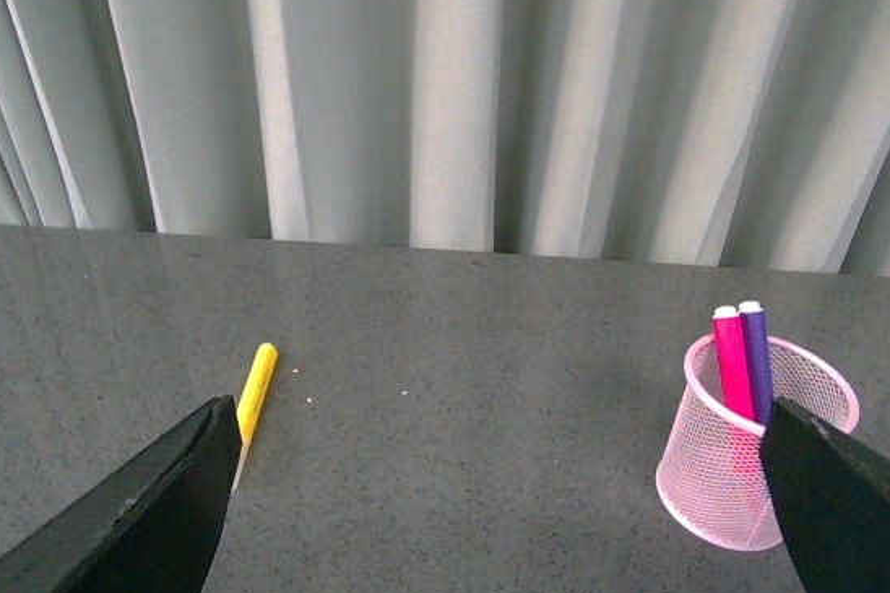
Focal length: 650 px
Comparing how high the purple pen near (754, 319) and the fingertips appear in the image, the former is higher.
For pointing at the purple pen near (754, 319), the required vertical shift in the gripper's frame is down.
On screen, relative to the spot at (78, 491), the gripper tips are higher.
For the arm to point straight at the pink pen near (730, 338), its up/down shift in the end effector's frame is 13 cm down.
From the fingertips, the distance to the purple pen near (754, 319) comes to 30 cm.
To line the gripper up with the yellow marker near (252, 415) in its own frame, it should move 13 cm to the left and 22 cm down.
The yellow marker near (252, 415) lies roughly 37 cm from the fingertips.
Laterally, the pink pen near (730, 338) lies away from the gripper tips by 15 cm to the right.
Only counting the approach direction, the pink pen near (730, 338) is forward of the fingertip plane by 22 cm.
